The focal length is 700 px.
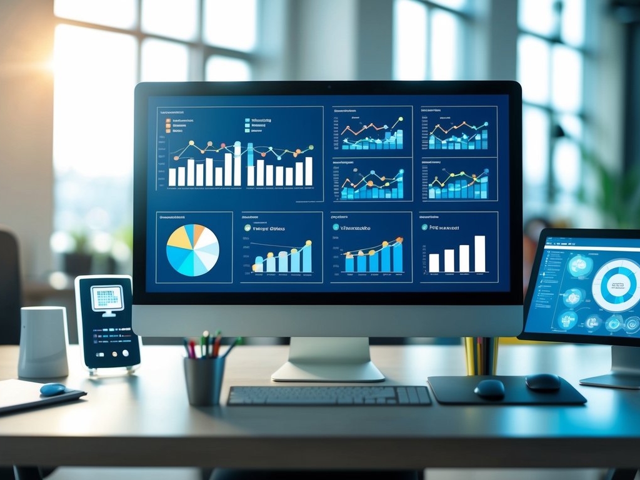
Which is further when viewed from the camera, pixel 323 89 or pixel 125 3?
pixel 125 3

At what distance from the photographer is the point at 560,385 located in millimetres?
1206

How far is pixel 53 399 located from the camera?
1.11 m

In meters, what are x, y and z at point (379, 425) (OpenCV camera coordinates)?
(0.08, 0.26, 0.99)

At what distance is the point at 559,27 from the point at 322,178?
20.8ft

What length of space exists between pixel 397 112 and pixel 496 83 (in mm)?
193

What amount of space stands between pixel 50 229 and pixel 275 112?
2.64 metres

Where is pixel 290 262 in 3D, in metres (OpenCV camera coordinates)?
(-0.06, 0.04, 1.31)

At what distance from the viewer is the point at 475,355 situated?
4.44ft

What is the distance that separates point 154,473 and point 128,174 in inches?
83.5

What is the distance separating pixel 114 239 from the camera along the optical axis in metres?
4.02

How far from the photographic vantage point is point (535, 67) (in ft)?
21.9

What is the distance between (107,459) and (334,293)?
51cm

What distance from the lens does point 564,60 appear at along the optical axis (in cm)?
711

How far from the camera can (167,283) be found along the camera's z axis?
130 centimetres

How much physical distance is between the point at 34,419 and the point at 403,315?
2.11 feet

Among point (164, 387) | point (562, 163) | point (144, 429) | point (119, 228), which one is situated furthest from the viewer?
point (562, 163)

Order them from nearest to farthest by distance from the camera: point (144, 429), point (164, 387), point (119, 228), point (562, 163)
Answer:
point (144, 429) < point (164, 387) < point (119, 228) < point (562, 163)

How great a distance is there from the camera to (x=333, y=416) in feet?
3.42

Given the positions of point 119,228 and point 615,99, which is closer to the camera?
point 119,228

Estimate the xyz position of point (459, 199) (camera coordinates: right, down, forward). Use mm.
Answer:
(260, -76, 1313)

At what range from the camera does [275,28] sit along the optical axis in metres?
4.91

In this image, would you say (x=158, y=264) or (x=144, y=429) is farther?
(x=158, y=264)
